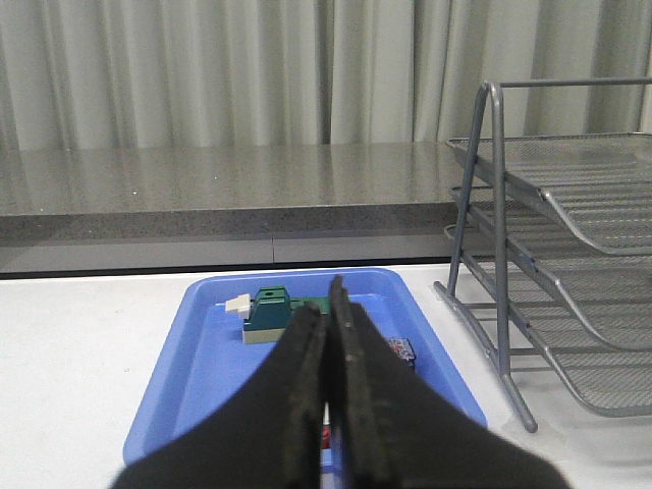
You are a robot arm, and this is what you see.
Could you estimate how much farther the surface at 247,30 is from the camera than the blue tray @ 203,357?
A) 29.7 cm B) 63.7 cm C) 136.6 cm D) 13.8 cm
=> B
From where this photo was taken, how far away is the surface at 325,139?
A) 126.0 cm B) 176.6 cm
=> A
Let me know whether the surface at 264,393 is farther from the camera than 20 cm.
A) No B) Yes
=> A
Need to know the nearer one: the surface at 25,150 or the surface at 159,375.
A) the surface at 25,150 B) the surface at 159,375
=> B
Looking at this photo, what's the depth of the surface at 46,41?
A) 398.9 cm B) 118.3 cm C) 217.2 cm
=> B
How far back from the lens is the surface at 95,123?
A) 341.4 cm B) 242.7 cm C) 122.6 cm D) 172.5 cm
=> C
